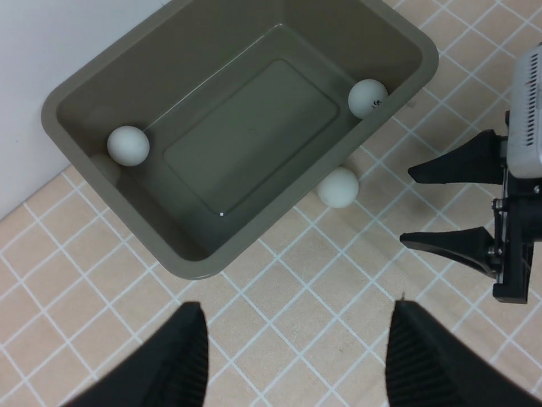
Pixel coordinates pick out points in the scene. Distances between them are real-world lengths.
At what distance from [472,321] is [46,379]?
1.231ft

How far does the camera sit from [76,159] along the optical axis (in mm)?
427

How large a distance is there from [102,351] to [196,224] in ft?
0.458

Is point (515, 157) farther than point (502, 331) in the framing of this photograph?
No

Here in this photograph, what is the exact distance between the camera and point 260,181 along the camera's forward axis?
0.504 m

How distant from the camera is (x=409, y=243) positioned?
0.400 m

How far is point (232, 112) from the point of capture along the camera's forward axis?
0.539 metres

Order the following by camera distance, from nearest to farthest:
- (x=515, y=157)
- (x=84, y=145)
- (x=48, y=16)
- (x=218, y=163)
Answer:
(x=515, y=157), (x=48, y=16), (x=84, y=145), (x=218, y=163)

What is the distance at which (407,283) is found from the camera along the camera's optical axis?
0.468 m

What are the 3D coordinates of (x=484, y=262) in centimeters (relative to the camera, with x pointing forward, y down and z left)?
(34.2, 4.0, -14.5)

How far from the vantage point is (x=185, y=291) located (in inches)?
18.50

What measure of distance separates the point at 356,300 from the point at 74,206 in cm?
28.7

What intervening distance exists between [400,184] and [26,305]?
0.369 meters

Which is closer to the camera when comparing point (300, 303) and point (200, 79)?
point (300, 303)

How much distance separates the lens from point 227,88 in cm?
55.2

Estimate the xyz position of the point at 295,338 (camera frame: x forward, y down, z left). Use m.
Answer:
(0.453, 0.121, -0.022)

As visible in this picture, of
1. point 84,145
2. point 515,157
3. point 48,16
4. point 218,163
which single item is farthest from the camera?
point 218,163

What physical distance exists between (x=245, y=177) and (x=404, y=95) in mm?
170

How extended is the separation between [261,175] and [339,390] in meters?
0.212

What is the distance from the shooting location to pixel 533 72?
1.007 ft

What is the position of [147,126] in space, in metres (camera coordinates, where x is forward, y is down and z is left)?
(0.536, -0.080, 0.128)

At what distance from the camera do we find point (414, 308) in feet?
0.359

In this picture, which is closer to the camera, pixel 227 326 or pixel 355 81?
pixel 227 326
